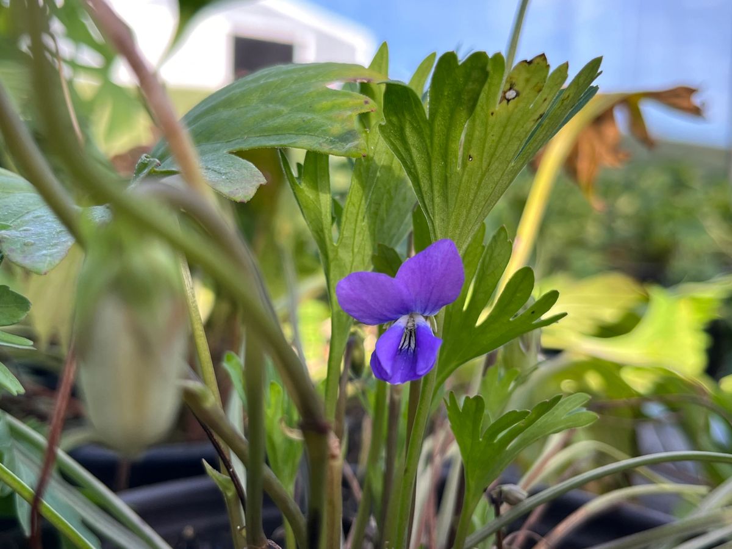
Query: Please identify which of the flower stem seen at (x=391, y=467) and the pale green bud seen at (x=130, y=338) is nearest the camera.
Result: the pale green bud
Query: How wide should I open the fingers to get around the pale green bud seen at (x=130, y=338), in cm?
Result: about 1.3 centimetres
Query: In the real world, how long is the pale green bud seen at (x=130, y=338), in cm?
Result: about 2.7 centimetres
